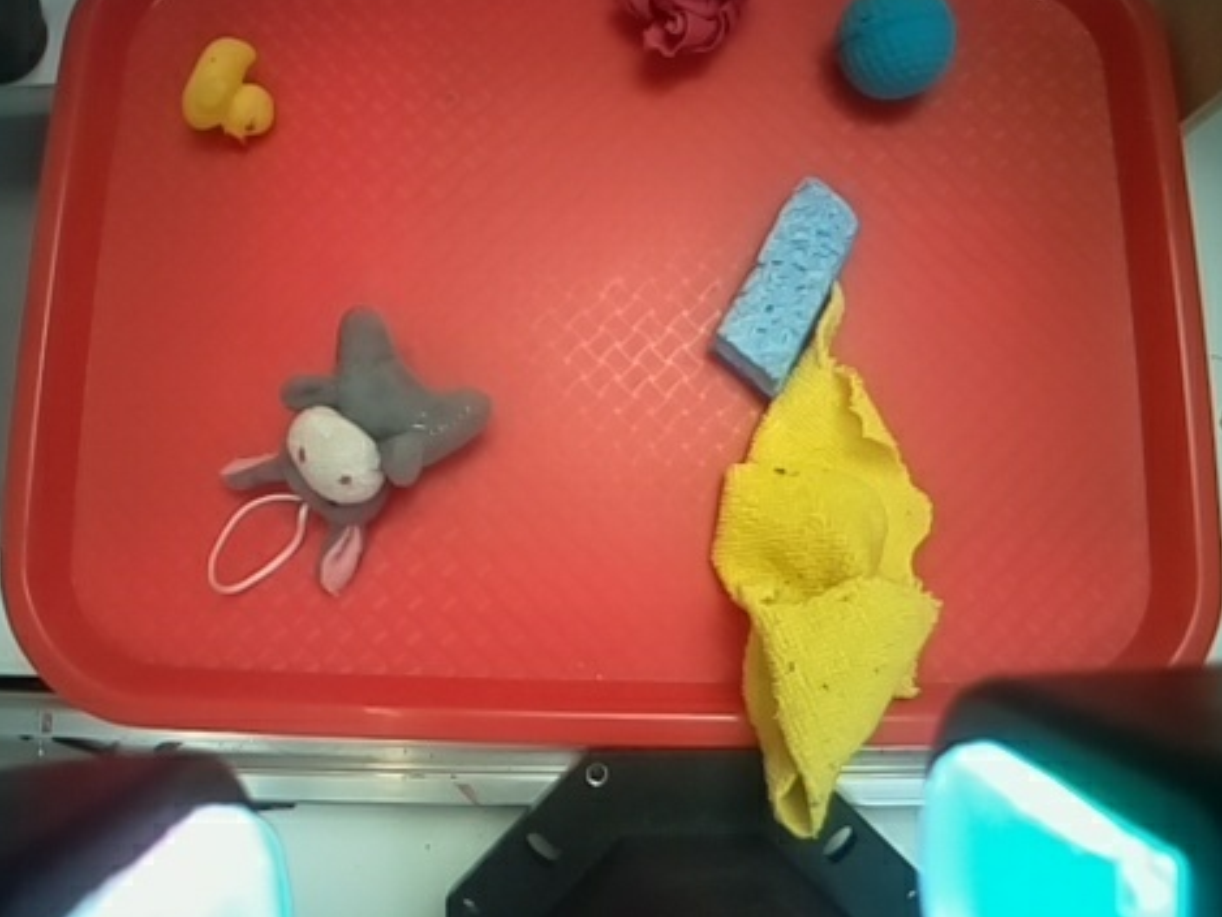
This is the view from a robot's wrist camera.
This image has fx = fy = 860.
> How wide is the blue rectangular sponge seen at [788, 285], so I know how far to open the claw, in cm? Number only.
2.7
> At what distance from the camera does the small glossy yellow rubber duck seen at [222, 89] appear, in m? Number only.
0.294
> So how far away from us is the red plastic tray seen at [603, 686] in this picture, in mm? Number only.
291
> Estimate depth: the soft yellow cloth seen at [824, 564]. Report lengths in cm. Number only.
27.8
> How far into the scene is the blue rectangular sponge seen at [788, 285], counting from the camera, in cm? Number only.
28.9
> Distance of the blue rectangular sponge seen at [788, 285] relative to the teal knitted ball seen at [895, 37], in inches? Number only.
3.7
